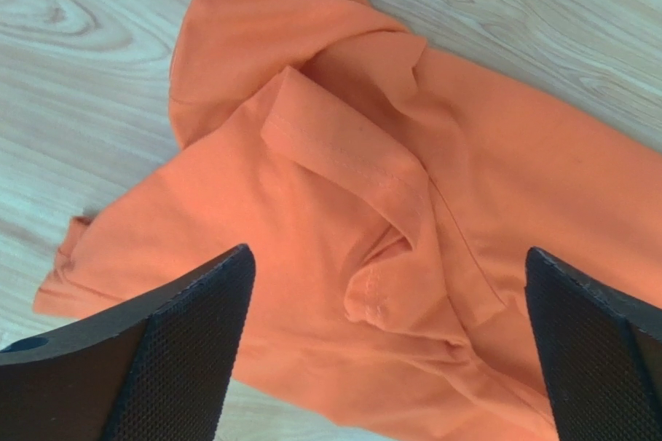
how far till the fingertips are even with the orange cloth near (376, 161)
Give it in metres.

0.07

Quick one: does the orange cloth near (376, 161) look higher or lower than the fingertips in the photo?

Higher

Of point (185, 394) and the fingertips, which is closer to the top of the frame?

The fingertips

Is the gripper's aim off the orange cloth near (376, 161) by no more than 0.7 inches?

No

